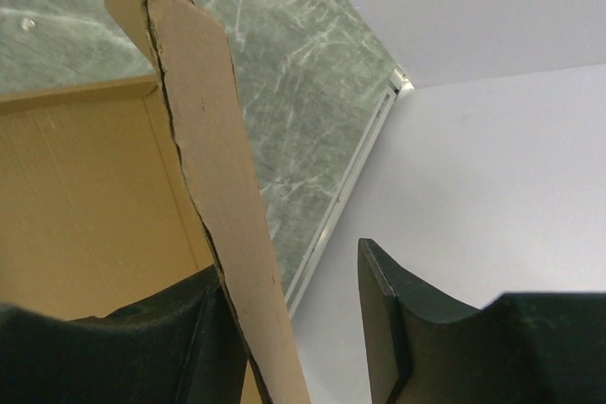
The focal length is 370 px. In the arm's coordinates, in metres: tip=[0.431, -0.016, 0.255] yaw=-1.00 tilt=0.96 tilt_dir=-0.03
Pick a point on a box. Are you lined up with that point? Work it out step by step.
Box: pixel (111, 198)
Where the gripper would land if lowered straight down: (154, 195)
Offset right in the picture: about -0.036 m
Offset up in the picture: about 0.000 m
Picture right, in the arm's axes = (cos(yaw), sin(yaw)) = (cos(-1.00), sin(-1.00)) = (0.540, -0.841)
Picture up, in the arm's axes = (-sin(yaw), cos(yaw)) = (0.841, 0.540)
Move = offset right * picture right + offset up * picture up = -0.036 * (0.540, -0.841) + 0.000 * (0.841, 0.540) = (-0.019, 0.030) m
New position = tip + move = (0.431, -0.016) + (-0.019, 0.030) = (0.412, 0.014) m
Distance to move = sqrt((-0.019)^2 + 0.030^2) = 0.036 m
Lined up (within 0.02 m)? 0.036 >= 0.02, so no
